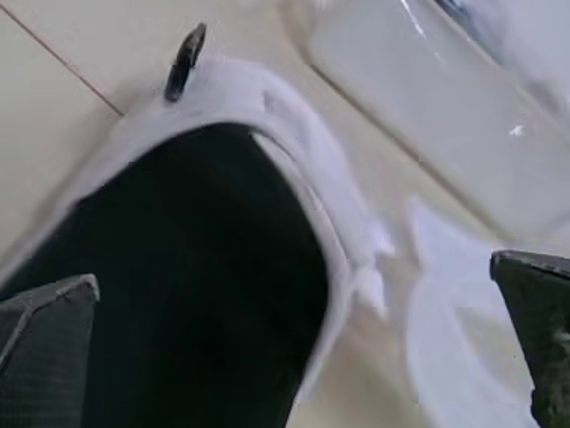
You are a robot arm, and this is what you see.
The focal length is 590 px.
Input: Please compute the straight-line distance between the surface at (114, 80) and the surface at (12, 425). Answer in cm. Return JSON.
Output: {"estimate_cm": 20.3}
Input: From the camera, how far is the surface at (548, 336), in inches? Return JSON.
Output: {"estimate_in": 3.4}
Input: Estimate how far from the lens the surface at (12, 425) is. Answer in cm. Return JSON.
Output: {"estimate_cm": 6.4}
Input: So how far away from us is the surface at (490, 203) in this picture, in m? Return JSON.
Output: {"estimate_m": 0.470}
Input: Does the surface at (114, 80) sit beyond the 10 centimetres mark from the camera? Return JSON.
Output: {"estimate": true}
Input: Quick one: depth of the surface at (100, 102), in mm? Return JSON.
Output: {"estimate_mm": 230}
